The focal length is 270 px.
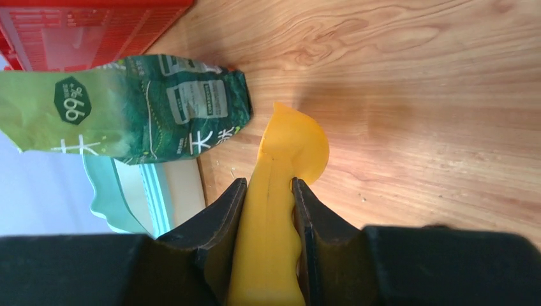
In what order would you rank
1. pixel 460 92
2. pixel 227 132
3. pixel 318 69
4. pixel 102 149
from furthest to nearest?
1. pixel 227 132
2. pixel 102 149
3. pixel 318 69
4. pixel 460 92

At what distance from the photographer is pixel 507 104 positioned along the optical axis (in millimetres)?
154

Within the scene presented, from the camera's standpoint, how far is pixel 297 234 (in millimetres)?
103

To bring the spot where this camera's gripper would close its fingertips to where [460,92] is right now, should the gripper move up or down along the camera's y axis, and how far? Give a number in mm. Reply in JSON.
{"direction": "up", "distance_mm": 55}

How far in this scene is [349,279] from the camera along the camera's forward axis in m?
0.047

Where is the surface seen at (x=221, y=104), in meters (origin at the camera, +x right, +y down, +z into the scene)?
(-0.056, -0.057, 0.331)

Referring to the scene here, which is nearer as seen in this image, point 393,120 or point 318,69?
point 393,120

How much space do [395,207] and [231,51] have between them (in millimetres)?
269

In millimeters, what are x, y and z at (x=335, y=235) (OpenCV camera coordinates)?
(18, 22, 73)

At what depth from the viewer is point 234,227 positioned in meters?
0.099

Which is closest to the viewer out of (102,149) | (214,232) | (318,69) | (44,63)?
(214,232)

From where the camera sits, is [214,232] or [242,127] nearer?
[214,232]

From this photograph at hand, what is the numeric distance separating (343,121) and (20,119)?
0.911ft

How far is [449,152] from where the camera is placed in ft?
0.602

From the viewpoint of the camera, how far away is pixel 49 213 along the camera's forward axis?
76.7 cm

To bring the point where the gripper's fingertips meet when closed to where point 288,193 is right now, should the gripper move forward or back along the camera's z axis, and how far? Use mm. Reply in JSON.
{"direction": "back", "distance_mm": 25}

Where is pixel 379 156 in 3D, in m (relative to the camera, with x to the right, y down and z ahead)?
(0.092, 0.004, 0.227)

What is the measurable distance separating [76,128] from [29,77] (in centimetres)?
5.4

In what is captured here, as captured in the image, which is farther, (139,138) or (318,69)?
(139,138)

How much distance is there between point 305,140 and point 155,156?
21.5cm

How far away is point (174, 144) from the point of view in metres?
0.321

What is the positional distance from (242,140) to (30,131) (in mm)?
230

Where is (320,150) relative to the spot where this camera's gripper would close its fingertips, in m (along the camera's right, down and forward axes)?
(0.042, -0.019, 0.039)

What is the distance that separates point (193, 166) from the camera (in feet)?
1.716

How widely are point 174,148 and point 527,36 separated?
1.028ft

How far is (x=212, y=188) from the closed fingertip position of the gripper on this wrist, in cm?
38.7

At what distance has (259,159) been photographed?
154 mm
